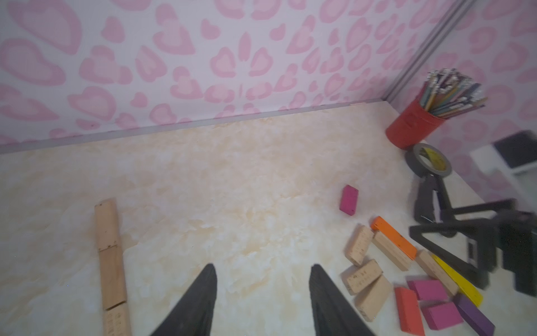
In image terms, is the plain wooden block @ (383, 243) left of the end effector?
Nope
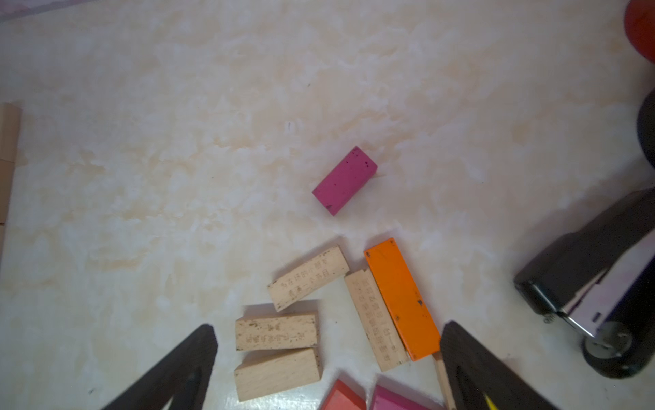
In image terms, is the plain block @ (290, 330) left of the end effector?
Yep
